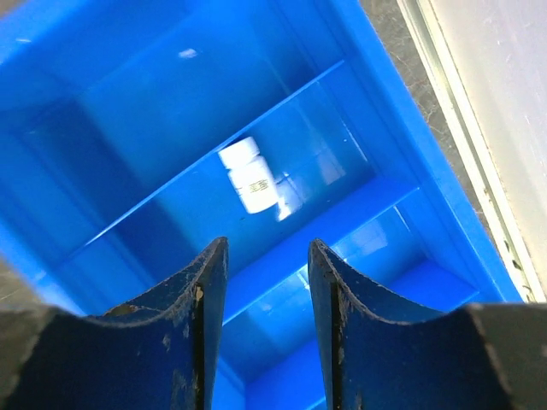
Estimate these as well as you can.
Tell me the distance between the camera and pixel 257,336. Answer in a sentence. From the lens, pixel 257,336 is about 10.3 inches away.
Range to pixel 396,243? Answer in a sentence. The z-distance from the camera to pixel 396,243 is 10.2 inches.
Estimate the camera's range to pixel 132,204. Answer in a sentence. Pixel 132,204 lies at roughly 9.1 inches from the camera.
